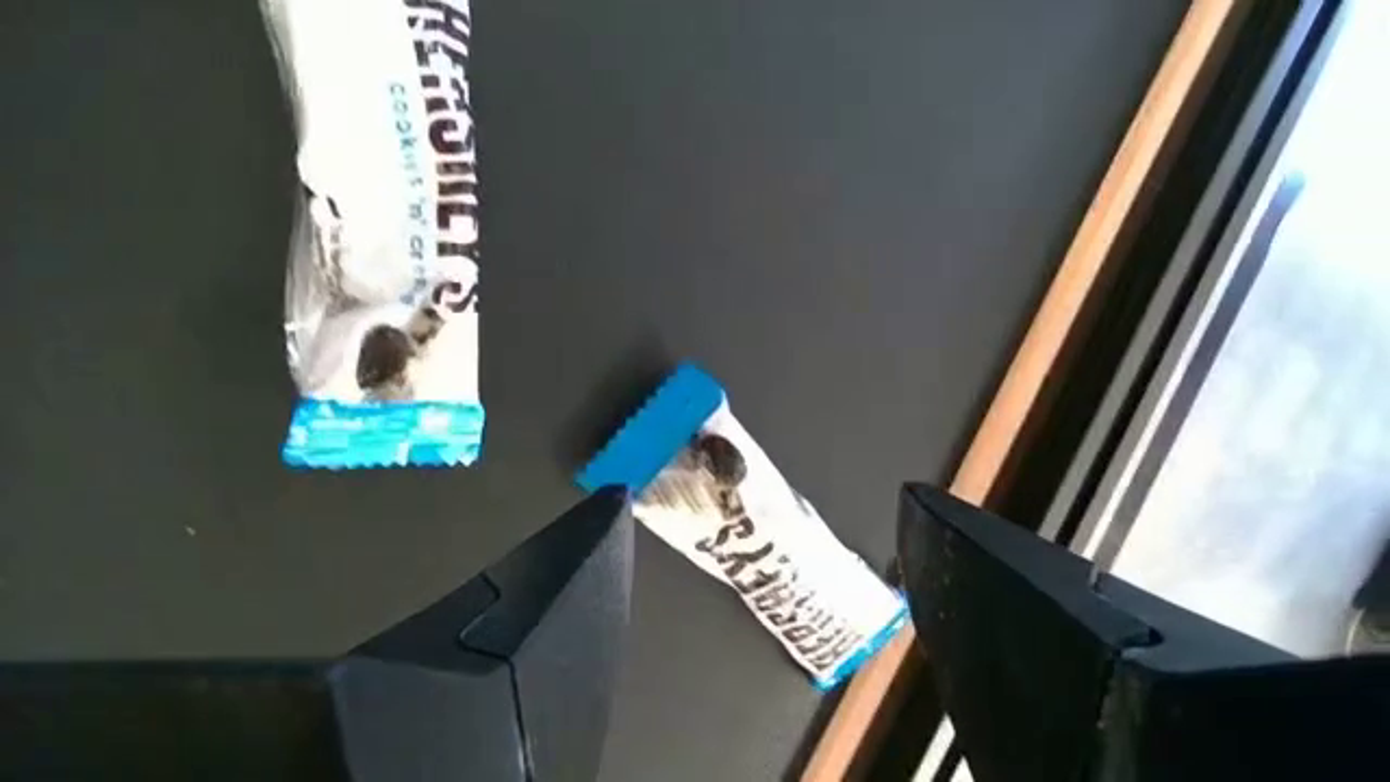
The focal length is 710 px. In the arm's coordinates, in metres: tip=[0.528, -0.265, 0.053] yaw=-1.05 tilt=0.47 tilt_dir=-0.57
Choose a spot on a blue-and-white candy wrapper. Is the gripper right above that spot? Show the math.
Blue-and-white candy wrapper: at (722, 507)
Going straight down, the gripper lands at: (690, 459)
Error right in the image ≈ 0.007 m
Error up in the image ≈ -0.011 m
Image right, in the arm's axes = (cos(yaw), sin(yaw)) = (cos(-1.05), sin(-1.05)) = (0.498, -0.867)
Image up, in the arm's axes = (-sin(yaw), cos(yaw)) = (0.867, 0.498)
Move = error right × image right + error up × image up = 0.007 × (0.498, -0.867) + (-0.011) × (0.867, 0.498) = (-0.006, -0.012) m
Goal = tip + move = (0.528, -0.265) + (-0.006, -0.012) = (0.522, -0.277) m
Length of the move = √((-0.006)² + (-0.012)²) = 0.013 m
Lined up (within 0.02 m)? 0.013 < 0.02, so yes
